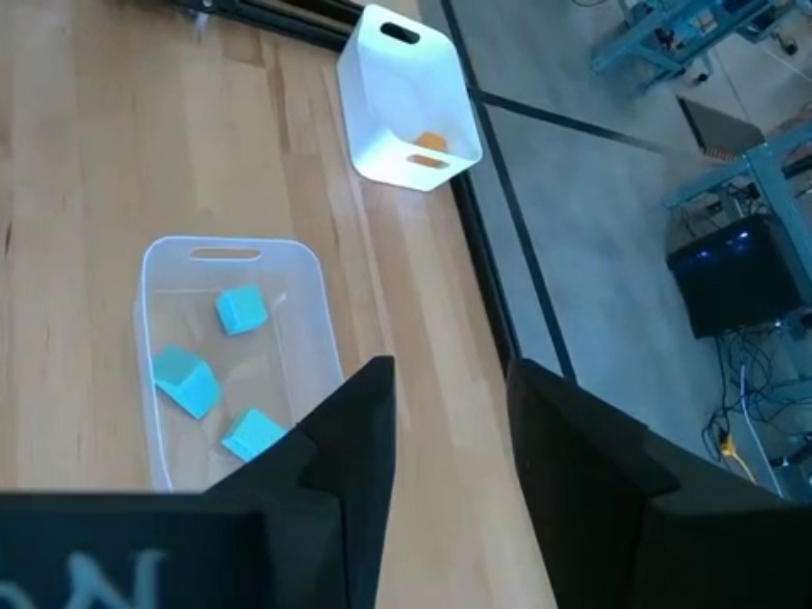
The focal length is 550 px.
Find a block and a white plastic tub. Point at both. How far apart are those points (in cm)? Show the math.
Block: at (186, 381), depth ≈ 41.6 cm
White plastic tub: at (273, 364), depth ≈ 49.1 cm
Offset in the image plane ≈ 5.0 cm
Depth offset = 49.1 - 41.6 = 7.5 cm
Distance = sqrt(offset in the image plane^2 + depth offset^2) = sqrt(5.0^2 + 7.5^2) = 9.0 cm
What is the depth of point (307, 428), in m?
0.08
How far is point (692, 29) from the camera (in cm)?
342.0
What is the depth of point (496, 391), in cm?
63.5
